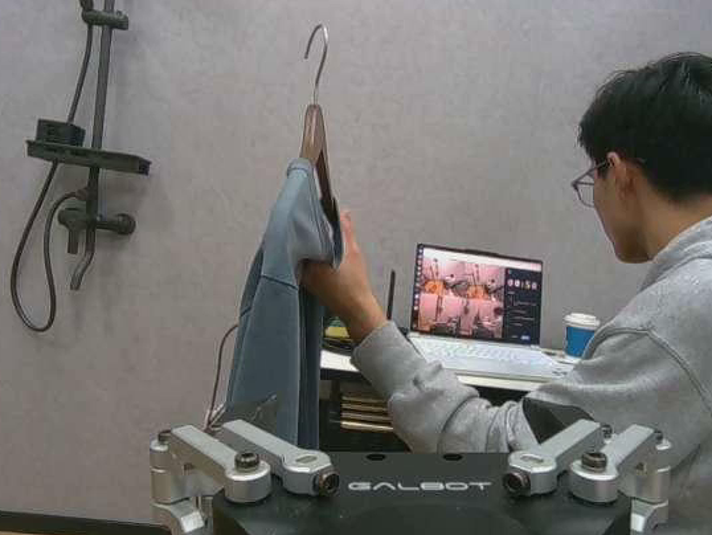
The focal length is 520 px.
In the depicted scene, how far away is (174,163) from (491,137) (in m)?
0.915

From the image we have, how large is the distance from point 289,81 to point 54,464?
1321 millimetres

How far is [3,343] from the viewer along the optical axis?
1.527 m

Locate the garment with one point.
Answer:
(278, 326)

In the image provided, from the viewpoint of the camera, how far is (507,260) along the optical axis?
1369 mm

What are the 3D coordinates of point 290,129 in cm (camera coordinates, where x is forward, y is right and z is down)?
(150.5, -18.4, -39.3)

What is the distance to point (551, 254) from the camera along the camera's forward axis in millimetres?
1541

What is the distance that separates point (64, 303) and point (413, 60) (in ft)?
4.018

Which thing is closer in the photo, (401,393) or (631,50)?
(401,393)

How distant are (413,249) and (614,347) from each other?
3.364 feet

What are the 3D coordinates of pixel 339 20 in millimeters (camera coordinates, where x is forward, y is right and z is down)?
(1489, -44, -694)

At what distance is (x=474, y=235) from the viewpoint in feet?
5.032

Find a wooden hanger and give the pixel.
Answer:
(312, 131)

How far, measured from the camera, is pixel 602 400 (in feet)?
1.647

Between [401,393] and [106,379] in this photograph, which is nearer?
[401,393]

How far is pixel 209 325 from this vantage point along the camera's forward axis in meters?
1.536

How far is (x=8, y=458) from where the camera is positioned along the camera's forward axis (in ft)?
5.087

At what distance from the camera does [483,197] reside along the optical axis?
60.12 inches
